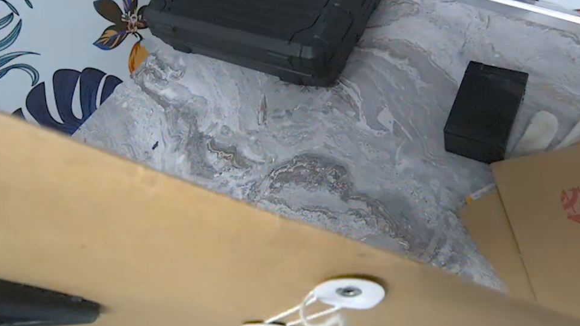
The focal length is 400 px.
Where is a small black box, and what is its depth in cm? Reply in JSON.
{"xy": [478, 127], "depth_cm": 45.9}
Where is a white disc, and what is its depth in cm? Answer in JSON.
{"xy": [358, 294], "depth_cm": 14.6}
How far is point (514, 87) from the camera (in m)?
0.47
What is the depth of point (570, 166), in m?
0.44
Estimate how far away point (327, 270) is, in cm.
13.7
